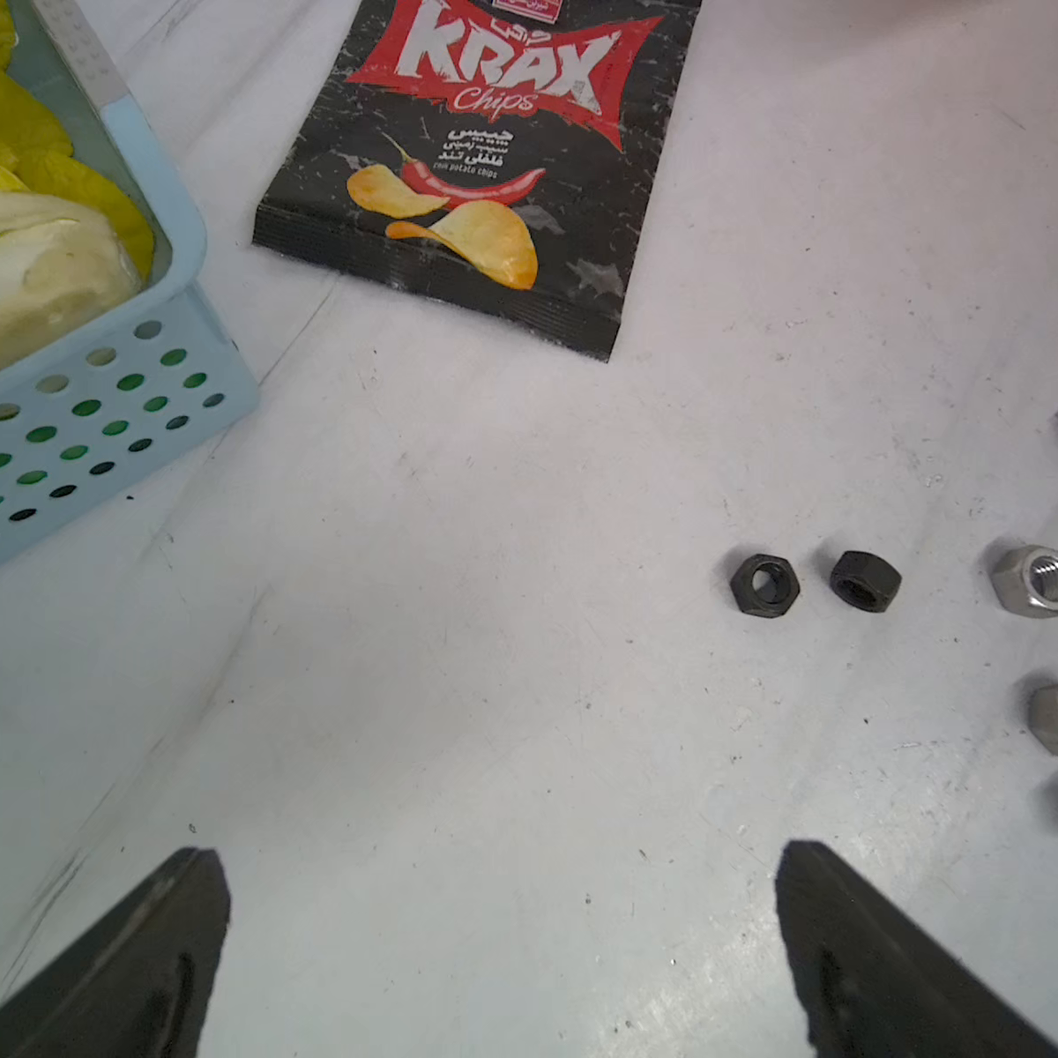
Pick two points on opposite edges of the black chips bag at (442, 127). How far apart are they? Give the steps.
True span: about 15.3 cm
Edge pixels: (318, 96), (653, 180)
Apparent span = sqrt((653 - 318)^2 + (180 - 96)^2) = 345 px
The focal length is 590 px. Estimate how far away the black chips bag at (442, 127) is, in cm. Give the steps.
Distance from the camera = focal length * true span / apparent span = 590 * 15.3 / 345 = 26.2 cm
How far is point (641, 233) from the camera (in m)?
0.262
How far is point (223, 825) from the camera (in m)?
0.206
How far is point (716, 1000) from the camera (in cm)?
19.9
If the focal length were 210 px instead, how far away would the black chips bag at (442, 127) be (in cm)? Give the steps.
Distance from the camera = focal length * true span / apparent span = 210 * 15.3 / 345 = 9.3 cm
